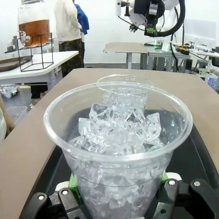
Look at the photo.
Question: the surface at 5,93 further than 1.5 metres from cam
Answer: yes

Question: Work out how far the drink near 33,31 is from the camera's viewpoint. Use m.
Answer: 0.64 metres

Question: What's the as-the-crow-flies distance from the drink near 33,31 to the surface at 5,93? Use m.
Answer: 2.13 metres

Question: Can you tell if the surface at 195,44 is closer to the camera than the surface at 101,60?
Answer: yes

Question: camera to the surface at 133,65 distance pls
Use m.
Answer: 3.80 metres

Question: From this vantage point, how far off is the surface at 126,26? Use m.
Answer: 3.73 metres

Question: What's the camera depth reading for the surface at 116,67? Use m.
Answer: 3.93 metres

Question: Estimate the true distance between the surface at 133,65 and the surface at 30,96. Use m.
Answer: 2.45 metres

